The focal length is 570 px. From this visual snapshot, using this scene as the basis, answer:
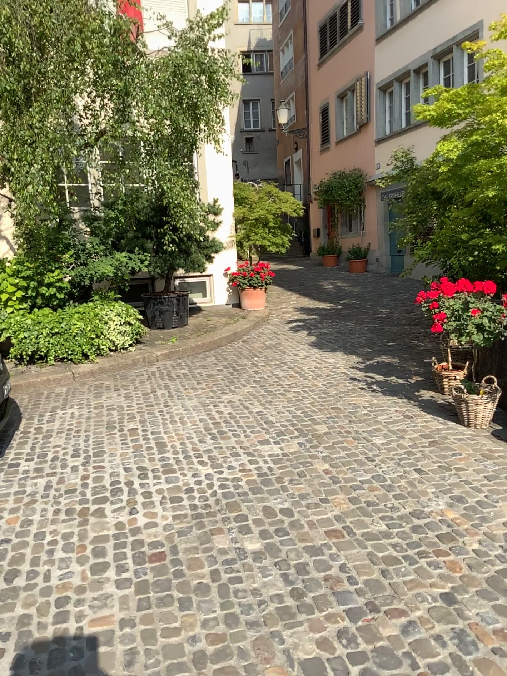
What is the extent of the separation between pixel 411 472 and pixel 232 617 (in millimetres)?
1692

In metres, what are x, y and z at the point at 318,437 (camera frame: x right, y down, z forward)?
(0.48, 0.74, 4.21)

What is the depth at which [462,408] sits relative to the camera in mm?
4360

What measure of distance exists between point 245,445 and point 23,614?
79.2 inches

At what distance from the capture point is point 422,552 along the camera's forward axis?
8.79 ft

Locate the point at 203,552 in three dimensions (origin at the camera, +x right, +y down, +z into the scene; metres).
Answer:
(-0.24, 1.03, 2.73)

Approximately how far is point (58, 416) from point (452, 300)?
3420 millimetres

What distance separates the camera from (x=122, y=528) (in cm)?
298

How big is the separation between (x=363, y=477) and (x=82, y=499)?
5.53ft

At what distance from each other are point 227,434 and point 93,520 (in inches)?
57.4

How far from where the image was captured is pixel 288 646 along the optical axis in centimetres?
211

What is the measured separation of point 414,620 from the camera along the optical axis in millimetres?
2228

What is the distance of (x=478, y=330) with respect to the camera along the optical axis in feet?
14.7

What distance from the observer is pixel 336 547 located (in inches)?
108

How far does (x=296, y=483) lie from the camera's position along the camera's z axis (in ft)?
11.4

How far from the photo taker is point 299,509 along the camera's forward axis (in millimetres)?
3133

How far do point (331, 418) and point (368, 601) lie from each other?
7.55ft

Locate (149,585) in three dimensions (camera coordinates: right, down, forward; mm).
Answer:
(-456, 1082, 2496)
